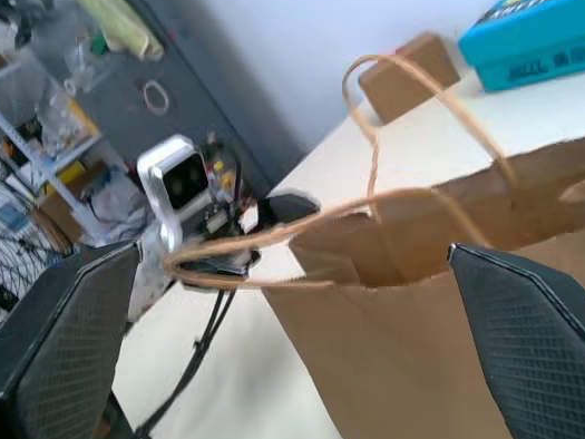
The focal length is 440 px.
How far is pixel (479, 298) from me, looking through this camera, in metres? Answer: 0.095 m
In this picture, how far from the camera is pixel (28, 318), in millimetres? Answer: 62 mm
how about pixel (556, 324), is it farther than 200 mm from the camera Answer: no
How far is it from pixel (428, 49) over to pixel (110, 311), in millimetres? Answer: 775 mm
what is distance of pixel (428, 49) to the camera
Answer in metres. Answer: 0.746 m
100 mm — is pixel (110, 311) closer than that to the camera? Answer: yes
